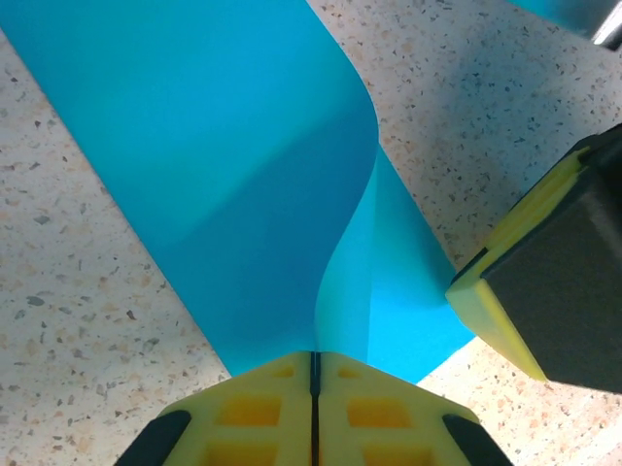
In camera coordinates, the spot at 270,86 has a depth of 14.0 cm.
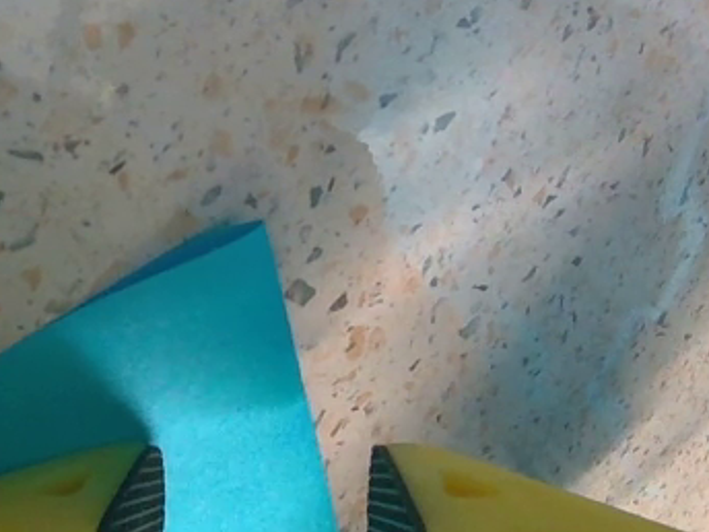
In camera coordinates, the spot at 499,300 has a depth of 13.2 cm.
